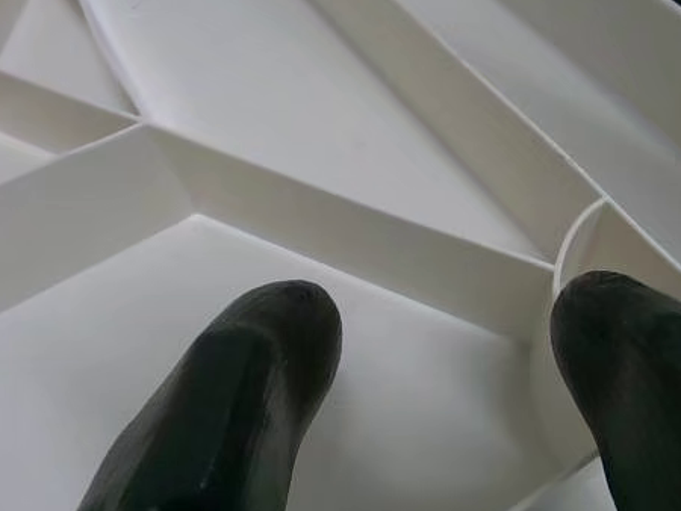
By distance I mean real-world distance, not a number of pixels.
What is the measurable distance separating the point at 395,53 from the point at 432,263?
78 millimetres

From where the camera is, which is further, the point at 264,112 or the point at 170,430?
the point at 264,112

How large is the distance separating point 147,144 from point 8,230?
3.4 cm

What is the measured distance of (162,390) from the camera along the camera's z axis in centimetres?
7.0

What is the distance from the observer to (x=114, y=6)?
0.214 metres

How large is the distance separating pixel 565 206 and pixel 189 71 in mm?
121

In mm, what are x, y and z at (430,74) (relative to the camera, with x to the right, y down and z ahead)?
(25, -50, 169)

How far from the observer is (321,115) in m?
0.176

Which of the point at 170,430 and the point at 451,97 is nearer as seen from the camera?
the point at 170,430

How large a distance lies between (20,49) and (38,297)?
0.337ft

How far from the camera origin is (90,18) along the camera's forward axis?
0.210 meters

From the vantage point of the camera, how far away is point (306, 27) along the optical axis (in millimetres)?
199

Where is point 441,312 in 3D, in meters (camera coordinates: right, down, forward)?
(0.022, 0.012, 0.132)

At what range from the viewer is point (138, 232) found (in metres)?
0.152

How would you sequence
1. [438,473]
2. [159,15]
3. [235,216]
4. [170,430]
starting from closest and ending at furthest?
[170,430]
[438,473]
[235,216]
[159,15]

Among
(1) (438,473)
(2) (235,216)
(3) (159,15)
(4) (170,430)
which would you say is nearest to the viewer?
(4) (170,430)

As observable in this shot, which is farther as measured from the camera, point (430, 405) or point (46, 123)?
point (46, 123)

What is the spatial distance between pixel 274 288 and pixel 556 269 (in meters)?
0.057

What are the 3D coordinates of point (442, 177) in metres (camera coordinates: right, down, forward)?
(0.026, -0.020, 0.156)

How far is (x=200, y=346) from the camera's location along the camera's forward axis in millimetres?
74

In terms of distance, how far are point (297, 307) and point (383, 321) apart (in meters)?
0.045

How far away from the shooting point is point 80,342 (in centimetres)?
14.0

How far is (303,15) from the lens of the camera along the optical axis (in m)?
0.203
